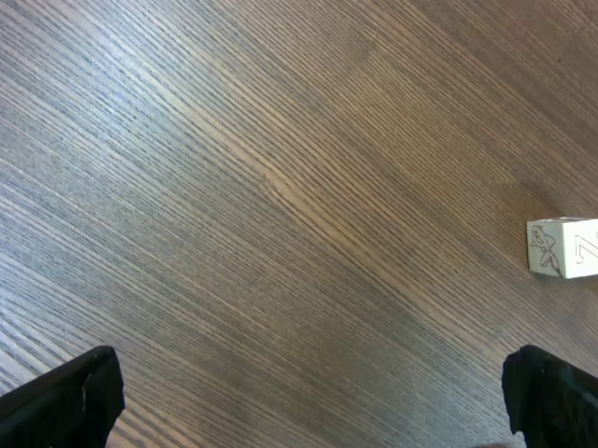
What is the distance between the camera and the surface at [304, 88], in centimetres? 21.4 cm
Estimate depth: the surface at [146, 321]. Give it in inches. 8.1 in
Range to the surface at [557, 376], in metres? 0.076 m
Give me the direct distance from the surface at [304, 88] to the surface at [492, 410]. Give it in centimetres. 21.5 cm
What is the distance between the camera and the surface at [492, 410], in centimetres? 23.3 cm
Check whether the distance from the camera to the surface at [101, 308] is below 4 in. nope
